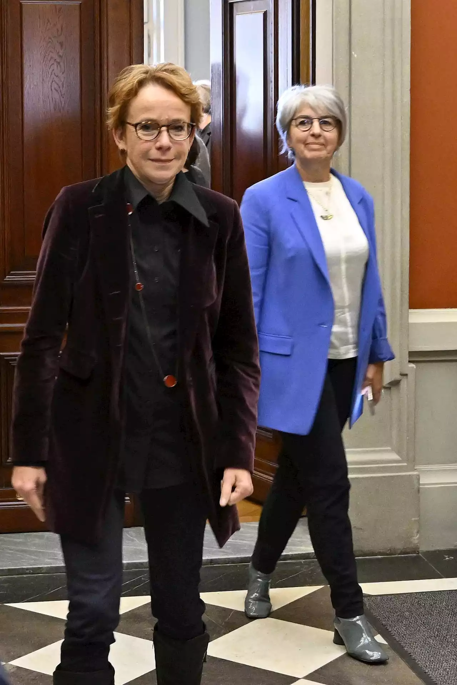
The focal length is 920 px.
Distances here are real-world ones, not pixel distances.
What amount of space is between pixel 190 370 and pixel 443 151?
93.0 inches

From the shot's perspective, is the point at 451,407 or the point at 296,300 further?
the point at 451,407

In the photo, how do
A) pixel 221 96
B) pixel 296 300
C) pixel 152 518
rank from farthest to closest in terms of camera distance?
pixel 221 96
pixel 296 300
pixel 152 518

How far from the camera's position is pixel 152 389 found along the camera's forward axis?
178 centimetres

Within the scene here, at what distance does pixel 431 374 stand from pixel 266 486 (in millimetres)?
975

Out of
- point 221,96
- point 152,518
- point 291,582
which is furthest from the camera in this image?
point 221,96

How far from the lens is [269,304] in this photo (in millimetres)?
2746

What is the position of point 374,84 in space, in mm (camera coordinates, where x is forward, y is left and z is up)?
(3639, -579, 1024)

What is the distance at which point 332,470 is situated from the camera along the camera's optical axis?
8.74ft

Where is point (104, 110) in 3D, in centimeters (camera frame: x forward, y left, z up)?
(392, 53, 99)

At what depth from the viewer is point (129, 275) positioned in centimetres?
175

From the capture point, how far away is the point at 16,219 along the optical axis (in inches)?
154

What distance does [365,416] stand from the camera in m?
3.73

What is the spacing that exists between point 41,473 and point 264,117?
270cm

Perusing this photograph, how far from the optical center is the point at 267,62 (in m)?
4.04

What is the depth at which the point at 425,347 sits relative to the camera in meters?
3.82

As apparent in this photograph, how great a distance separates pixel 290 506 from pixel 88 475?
4.07 ft

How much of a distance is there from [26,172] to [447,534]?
92.6 inches

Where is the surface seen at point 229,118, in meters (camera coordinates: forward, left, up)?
(4.26, 0.00, 1.04)

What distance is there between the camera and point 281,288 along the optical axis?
272cm

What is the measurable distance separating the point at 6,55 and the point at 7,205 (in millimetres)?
623

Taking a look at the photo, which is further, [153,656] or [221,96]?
[221,96]

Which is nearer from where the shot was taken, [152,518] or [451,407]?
[152,518]
